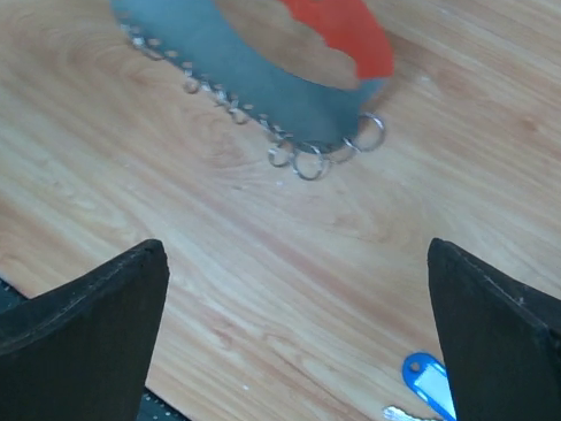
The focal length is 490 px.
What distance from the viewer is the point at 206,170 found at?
0.318 metres

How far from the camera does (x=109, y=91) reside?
0.336 metres

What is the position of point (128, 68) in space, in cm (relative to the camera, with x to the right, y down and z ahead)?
(-10.2, -9.6, 33.2)

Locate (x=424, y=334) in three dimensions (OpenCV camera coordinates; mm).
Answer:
(84, 71, 284)

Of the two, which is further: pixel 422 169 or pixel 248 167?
pixel 248 167

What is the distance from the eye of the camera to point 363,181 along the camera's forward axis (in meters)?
0.292

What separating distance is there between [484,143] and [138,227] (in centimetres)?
22.3

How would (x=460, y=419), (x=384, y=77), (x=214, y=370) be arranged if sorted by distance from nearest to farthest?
1. (x=460, y=419)
2. (x=384, y=77)
3. (x=214, y=370)

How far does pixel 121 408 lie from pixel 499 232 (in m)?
0.227

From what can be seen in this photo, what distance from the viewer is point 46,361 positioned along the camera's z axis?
3.24 inches

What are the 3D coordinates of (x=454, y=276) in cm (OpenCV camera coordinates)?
(4.3, 1.6, 12.2)

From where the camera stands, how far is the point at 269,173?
30.7 centimetres

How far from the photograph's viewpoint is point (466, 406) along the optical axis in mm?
115

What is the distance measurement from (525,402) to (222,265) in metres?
0.245

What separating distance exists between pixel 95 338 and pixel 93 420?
0.64 inches

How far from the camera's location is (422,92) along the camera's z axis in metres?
0.282

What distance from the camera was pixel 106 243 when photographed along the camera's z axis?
1.108 ft

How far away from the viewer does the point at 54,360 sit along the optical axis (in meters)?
0.085

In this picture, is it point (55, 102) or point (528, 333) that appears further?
point (55, 102)

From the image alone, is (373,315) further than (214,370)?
No

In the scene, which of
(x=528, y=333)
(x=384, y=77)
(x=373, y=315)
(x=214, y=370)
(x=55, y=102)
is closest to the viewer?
(x=528, y=333)

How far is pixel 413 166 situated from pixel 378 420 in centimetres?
15.0

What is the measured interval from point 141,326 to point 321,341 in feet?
0.616
